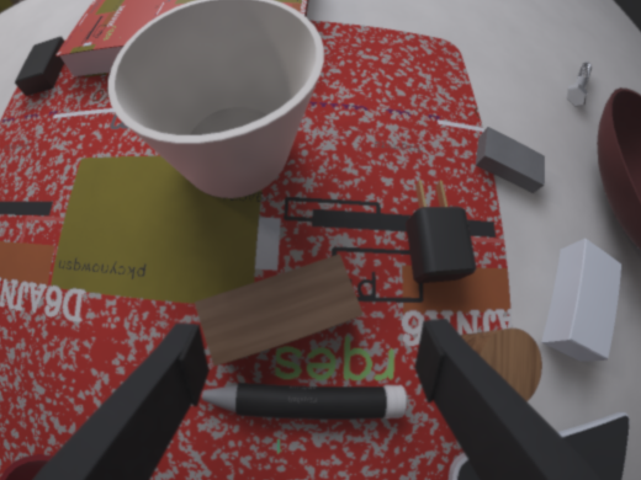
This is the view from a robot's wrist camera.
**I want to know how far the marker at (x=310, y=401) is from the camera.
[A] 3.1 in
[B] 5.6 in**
[B] 5.6 in

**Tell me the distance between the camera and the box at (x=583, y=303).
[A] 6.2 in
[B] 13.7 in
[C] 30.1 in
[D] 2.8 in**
[A] 6.2 in

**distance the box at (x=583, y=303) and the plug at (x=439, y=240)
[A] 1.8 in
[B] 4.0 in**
[B] 4.0 in

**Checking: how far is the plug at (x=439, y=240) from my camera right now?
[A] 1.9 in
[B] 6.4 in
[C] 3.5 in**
[B] 6.4 in

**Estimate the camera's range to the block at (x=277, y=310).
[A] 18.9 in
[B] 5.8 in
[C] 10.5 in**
[B] 5.8 in

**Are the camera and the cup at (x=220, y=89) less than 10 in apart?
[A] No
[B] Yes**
[B] Yes

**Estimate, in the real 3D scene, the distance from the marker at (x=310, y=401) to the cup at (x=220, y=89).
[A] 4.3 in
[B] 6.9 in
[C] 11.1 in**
[B] 6.9 in

